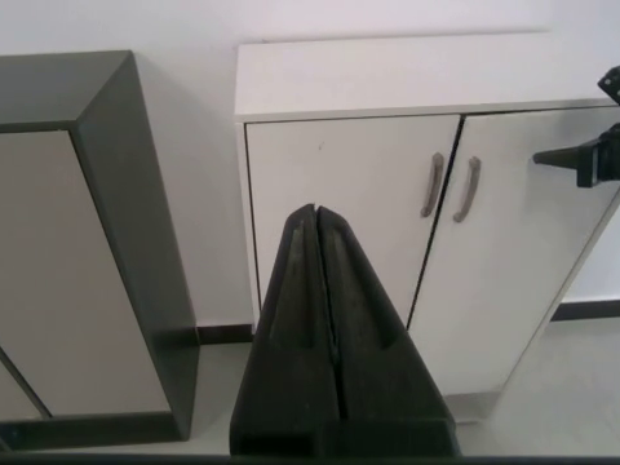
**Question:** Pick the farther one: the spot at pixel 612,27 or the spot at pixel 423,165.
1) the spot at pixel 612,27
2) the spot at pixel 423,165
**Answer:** 1

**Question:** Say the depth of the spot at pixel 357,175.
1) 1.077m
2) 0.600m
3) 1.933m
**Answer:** 2

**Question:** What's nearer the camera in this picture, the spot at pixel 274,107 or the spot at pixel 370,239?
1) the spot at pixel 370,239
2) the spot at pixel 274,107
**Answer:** 2

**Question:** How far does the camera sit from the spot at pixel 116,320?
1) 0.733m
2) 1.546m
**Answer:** 1

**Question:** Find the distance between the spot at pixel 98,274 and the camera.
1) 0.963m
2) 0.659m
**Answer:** 2

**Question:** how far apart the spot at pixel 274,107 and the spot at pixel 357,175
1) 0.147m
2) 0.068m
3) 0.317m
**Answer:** 1

